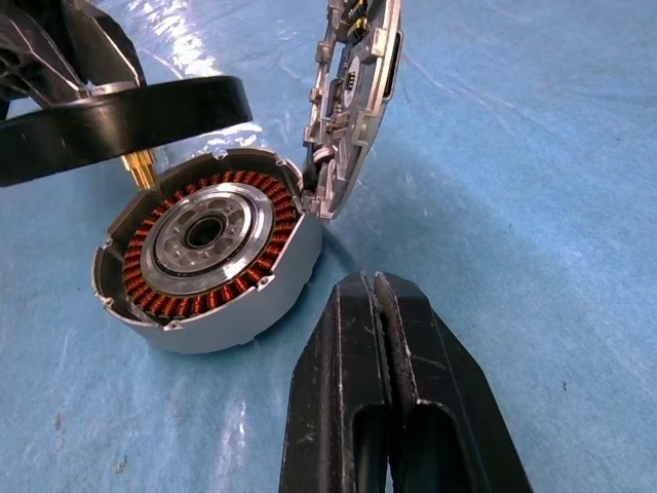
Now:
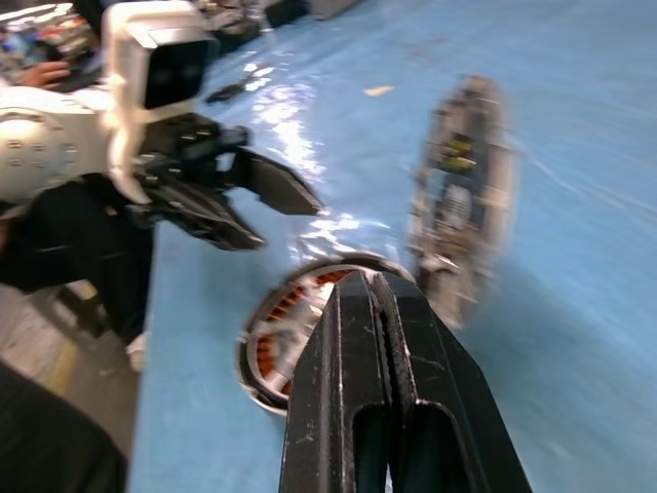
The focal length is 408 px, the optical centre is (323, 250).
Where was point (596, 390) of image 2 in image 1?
[430, 266]
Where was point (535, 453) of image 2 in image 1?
hidden
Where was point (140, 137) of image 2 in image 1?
out of view
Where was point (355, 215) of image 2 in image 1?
hidden
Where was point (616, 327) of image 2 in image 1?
[453, 208]
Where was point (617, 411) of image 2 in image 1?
[445, 282]
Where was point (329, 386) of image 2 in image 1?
on the gripper
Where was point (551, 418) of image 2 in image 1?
hidden
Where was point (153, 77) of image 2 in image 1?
out of view
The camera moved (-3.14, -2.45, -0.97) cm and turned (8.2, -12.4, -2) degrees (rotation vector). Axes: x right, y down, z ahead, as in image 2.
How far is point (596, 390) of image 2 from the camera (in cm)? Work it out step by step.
Same point in image 1: (430, 266)
Lens distortion: small
With the camera's turn undone = (430, 266) rotated by (-8.2, 12.4, 2) degrees = (533, 335)
Shift in x = 533 - 596 = -63 px
Pixels from centre = 533 - 323 = 210 px
Depth = (focal length * move right - pixels from centre * move ahead) / shift = (408 * (-3.14) - 210 * (-0.97)) / (-63) = (-1281.12 - (-203.7)) / (-63) = -1077.42 / (-63) = 17.1 cm
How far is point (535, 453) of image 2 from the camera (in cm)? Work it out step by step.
Same point in image 1: hidden, so can't triangulate
Depth by eye ≈ 15.8 cm
